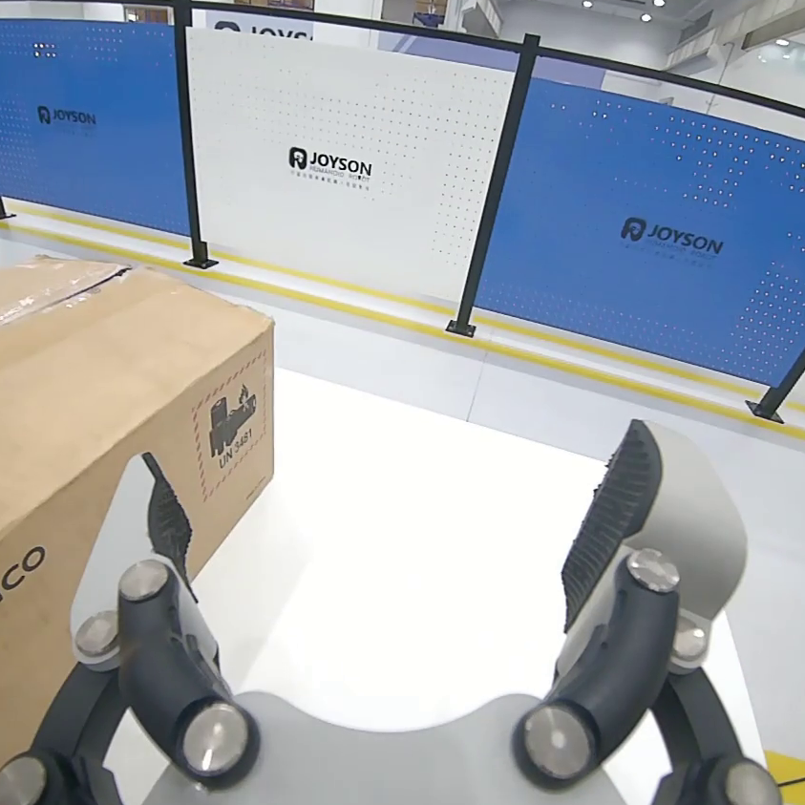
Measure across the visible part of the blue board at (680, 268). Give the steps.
Actual span ≈ 95.7 cm
Endpoints: (658, 354), (721, 119)
Span in pixels = sqrt((721 - 658)^2 + (354 - 119)^2) = 243 px
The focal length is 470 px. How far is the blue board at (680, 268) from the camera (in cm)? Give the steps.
Depth = focal length * actual span / span in pixels = 470 * 95.7 / 243 = 185.1 cm
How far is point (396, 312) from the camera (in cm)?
220.8
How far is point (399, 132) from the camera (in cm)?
193.7
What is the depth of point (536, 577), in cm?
41.7
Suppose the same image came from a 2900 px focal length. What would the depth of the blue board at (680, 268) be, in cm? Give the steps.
Depth = focal length * actual span / span in pixels = 2900 * 95.7 / 243 = 1142.1 cm
